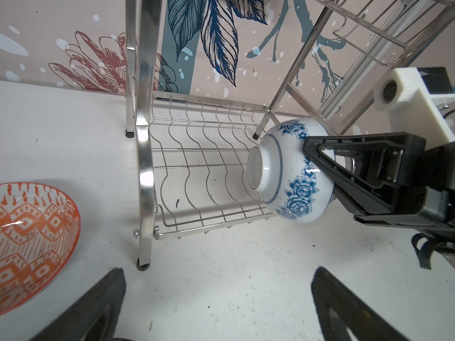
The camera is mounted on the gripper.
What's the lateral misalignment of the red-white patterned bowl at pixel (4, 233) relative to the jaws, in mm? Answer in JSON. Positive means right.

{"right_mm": -223}

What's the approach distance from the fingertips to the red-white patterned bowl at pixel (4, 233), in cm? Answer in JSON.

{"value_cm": 9.3}

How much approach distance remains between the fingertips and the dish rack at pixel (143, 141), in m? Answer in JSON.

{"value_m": 0.097}

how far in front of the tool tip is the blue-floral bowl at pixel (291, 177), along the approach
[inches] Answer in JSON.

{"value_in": 3.9}

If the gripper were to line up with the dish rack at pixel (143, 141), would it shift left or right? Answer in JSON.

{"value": "left"}

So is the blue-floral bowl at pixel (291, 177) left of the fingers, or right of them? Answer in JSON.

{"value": "right"}

